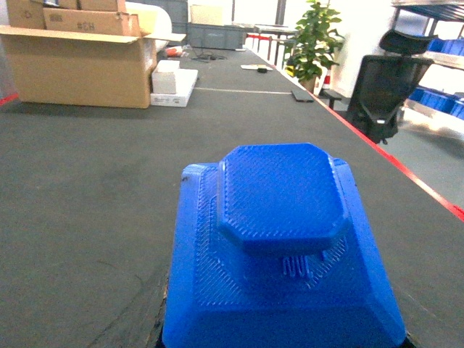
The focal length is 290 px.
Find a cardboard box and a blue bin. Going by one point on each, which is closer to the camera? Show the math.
Cardboard box: pixel (96, 22), depth ≈ 97.3 cm
Blue bin: pixel (276, 266), depth ≈ 6.5 cm
Comparison: 6.5 < 97.3
Closer: blue bin
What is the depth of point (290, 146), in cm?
7.5
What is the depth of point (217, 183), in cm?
6.8
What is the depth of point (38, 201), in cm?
57.8
